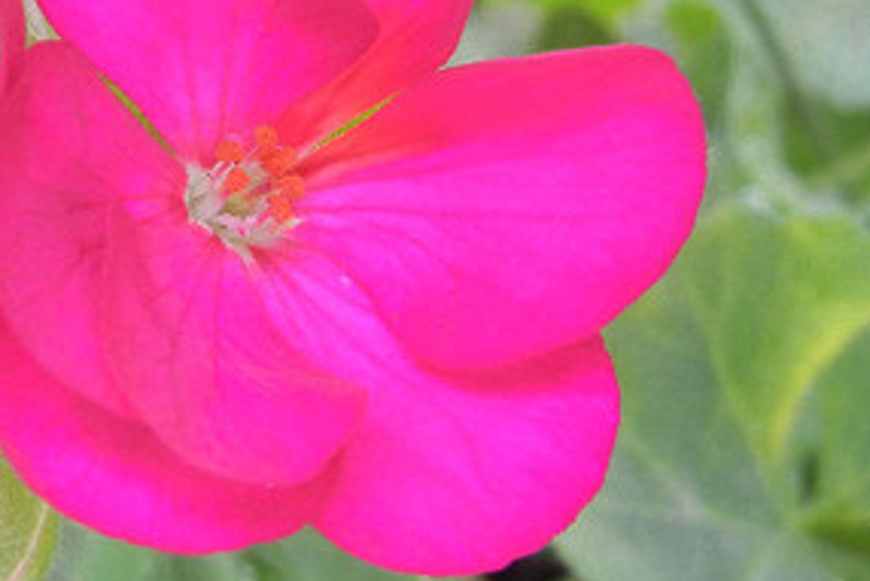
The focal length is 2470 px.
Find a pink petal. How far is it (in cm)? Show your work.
Pixel: (512, 202)
Opposite edges: (287, 250), (704, 132)
Size in pixels = sqrt((704 - 287)^2 + (250 - 132)^2) = 433 px
Actual size ≈ 2.4 cm
Distance = focal length * actual size / size in pixels = 2470 * 2.4 / 433 = 13.7 cm
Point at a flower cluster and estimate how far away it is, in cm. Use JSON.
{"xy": [117, 159], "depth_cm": 13.3}
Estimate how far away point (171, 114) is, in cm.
14.1
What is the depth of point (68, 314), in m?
0.128
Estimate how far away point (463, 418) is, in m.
0.134
